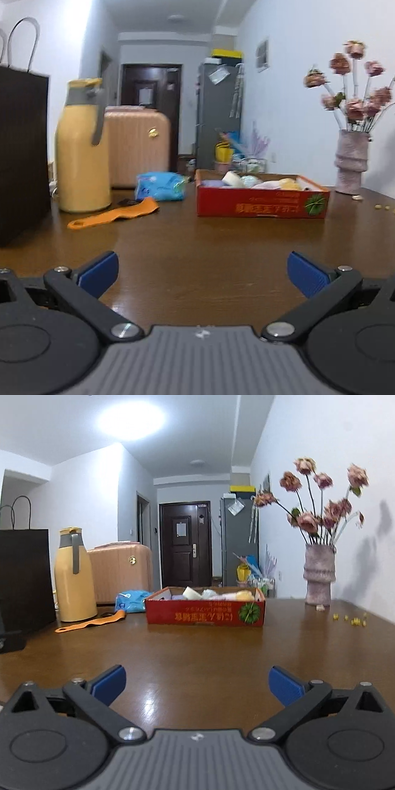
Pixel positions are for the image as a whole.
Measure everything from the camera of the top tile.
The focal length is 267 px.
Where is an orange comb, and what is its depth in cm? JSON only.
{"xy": [114, 217], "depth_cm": 55.2}
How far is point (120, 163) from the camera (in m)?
0.769
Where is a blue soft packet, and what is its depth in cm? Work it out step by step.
Position in the image: (161, 186)
Endpoints: (136, 186), (185, 186)
Span in pixels = 185 − 136 = 49 px
True span ≈ 13.1 cm
Distance = focal length × true span ÷ span in pixels = 267 × 13.1 ÷ 49 = 71.4 cm
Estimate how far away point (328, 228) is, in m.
0.549
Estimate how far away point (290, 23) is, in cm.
175.0
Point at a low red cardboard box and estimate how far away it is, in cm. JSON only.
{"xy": [262, 204], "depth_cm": 59.6}
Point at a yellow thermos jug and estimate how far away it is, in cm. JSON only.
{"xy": [82, 150], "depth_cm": 54.1}
